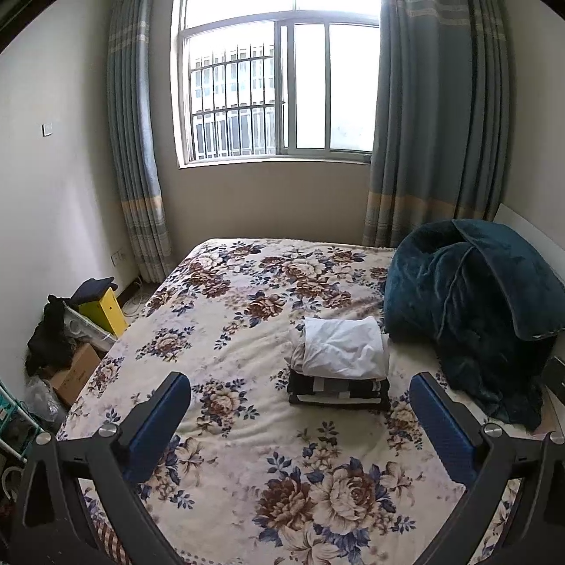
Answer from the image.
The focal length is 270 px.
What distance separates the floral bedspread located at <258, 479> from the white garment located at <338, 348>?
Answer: 41.5 cm
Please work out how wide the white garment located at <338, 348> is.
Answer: 23.3 cm
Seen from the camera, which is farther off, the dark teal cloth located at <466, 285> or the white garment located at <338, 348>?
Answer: the dark teal cloth
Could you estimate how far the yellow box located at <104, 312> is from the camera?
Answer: 133.6 cm
